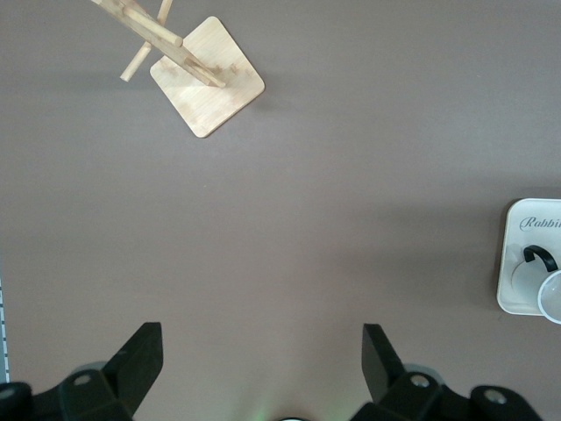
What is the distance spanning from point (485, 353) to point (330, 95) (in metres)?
0.584

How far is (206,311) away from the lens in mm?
698

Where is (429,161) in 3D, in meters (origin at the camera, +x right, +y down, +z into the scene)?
(0.269, -0.096, 0.622)

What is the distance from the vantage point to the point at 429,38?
592mm

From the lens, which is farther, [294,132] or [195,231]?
[195,231]

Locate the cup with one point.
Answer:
[552,297]

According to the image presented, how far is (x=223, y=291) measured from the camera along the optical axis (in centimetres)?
68.9

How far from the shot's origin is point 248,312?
0.691 metres

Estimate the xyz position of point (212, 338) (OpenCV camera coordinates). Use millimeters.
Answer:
(-147, 258, 705)

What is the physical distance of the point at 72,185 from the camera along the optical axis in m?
0.683

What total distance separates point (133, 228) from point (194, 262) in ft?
0.463

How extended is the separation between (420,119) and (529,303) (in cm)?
40.6

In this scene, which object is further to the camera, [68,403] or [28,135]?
[28,135]

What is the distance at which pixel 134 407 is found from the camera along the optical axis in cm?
12.7

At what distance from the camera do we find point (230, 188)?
2.159 ft

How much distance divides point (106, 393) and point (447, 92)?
26.25 inches

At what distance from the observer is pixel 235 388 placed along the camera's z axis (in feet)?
2.351

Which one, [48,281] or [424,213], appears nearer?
[424,213]
